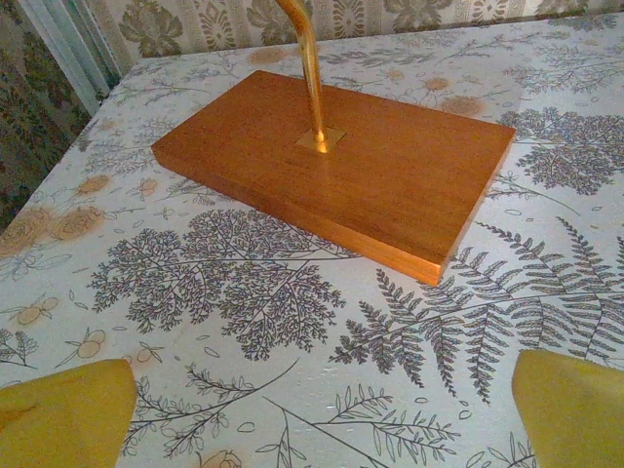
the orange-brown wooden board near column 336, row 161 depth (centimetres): 23
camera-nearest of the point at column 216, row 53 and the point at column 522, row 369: point at column 522, row 369
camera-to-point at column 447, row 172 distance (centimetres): 21
